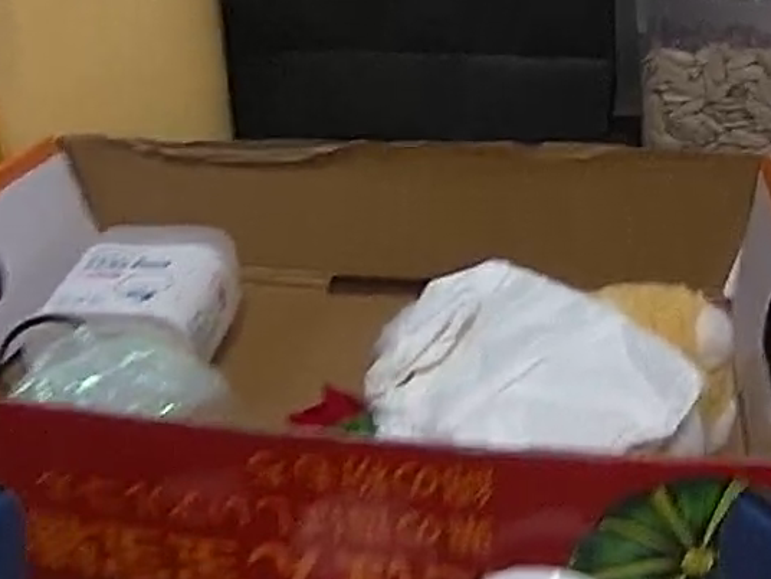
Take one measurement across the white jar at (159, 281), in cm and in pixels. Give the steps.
Physical size ≈ 6.7 cm
Endpoints: (79, 259), (239, 304)
Size in pixels = √((239 - 79)² + (304 - 259)²) = 166 px
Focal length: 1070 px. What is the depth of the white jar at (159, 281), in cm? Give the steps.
Depth = focal length × physical size / size in pixels = 1070 × 6.7 / 166 = 43.2 cm
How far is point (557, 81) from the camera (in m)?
0.633
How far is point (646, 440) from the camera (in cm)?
25.5
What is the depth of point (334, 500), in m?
0.253
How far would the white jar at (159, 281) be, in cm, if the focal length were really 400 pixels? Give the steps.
Depth = focal length × physical size / size in pixels = 400 × 6.7 / 166 = 16.1 cm
